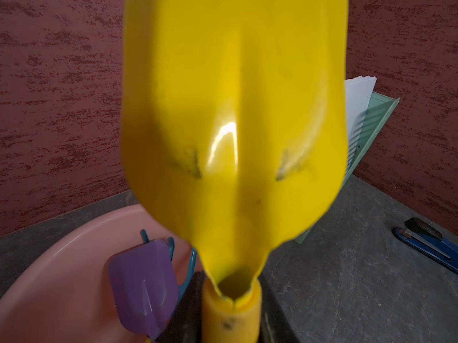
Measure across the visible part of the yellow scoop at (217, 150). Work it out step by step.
Physical span ≈ 7.7 cm
Opposite edges: (121, 150), (347, 150)
Span in the image = 347 - 121 = 226 px
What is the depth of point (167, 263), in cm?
24.9
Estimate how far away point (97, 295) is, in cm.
24.0
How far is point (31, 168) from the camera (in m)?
0.364
